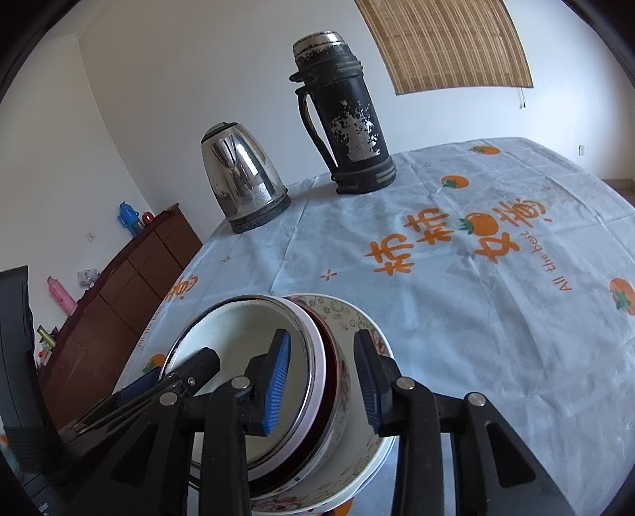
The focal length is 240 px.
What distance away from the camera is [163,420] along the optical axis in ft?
0.182

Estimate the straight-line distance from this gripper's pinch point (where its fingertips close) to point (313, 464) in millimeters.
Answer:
66

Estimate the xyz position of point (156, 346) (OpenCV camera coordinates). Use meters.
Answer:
(-0.266, 0.119, 0.321)

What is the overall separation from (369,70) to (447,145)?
47.13 inches

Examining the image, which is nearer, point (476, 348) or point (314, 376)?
point (314, 376)

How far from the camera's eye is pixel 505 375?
0.435 feet

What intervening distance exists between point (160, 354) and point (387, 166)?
520 millimetres

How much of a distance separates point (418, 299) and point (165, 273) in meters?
2.225

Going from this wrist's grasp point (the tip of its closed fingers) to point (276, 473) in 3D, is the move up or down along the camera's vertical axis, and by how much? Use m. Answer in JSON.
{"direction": "down", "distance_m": 0.045}

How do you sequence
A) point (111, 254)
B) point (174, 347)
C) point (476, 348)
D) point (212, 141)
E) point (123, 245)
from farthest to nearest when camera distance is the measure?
point (123, 245) > point (111, 254) > point (212, 141) > point (476, 348) > point (174, 347)

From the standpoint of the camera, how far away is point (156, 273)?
1776 mm

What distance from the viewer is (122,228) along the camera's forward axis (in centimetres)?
183.1

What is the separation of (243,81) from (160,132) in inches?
36.90

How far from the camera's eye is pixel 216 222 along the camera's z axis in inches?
86.03

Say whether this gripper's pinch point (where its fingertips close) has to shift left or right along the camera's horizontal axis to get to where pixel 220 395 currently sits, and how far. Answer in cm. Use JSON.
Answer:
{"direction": "left", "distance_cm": 3.5}

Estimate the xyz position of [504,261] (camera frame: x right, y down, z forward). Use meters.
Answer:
(0.199, -0.013, 0.208)

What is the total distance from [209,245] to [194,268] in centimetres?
9.0

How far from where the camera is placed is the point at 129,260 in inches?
59.98

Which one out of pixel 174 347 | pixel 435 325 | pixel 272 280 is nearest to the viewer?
pixel 174 347

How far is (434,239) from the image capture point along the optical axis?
0.278 meters

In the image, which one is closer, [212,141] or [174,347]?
[174,347]

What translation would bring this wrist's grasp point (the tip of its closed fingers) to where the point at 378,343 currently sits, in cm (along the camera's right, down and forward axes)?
(3.6, 0.8, 2.0)

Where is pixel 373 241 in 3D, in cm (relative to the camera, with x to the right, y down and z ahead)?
(7.1, -4.3, 32.0)

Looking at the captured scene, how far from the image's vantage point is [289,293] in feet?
0.992

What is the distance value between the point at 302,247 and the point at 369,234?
0.107 metres

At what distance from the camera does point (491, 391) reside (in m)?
0.130

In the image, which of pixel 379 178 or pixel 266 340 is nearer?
pixel 266 340
